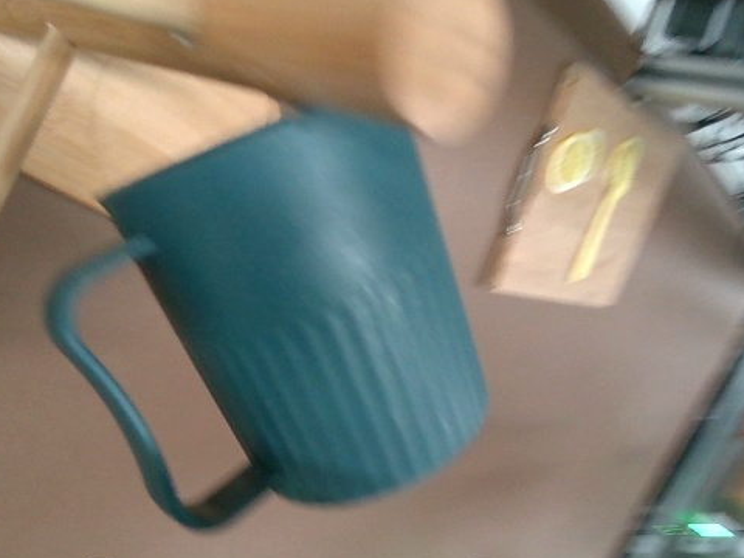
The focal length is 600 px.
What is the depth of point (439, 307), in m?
0.158
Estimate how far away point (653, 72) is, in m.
0.643
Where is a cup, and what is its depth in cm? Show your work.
Location: (313, 312)
Edge pixels: (197, 155), (340, 503)
Apparent size = sqrt((340 - 197)^2 + (503 - 155)^2) = 376 px
Real size: about 9.5 cm
Depth = focal length * real size / apparent size = 600 * 9.5 / 376 = 15.2 cm
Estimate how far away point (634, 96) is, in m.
0.669
